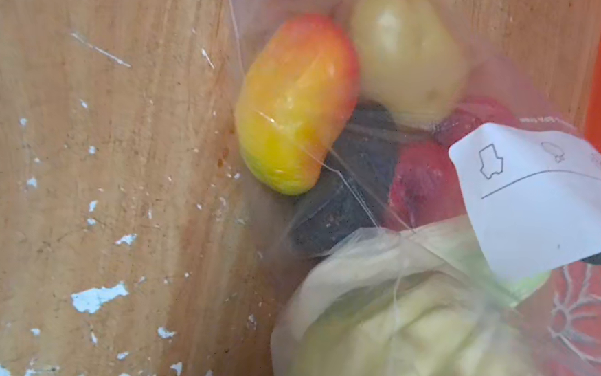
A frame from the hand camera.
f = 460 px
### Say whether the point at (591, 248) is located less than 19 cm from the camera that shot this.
Yes.

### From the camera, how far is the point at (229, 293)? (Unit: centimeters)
25.2 cm.

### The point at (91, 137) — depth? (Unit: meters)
0.216 m.

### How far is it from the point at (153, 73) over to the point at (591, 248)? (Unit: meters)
0.192 m.

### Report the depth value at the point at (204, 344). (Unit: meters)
0.245 m.

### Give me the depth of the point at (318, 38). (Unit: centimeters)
22.5 cm.

